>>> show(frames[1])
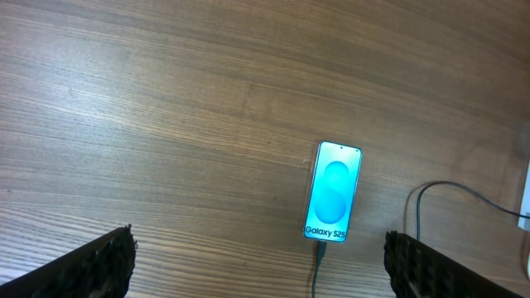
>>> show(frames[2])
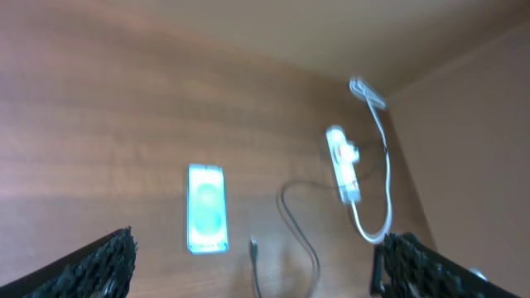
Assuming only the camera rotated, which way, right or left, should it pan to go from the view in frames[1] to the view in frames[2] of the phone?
right
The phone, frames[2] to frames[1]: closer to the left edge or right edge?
right edge
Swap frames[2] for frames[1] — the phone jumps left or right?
right
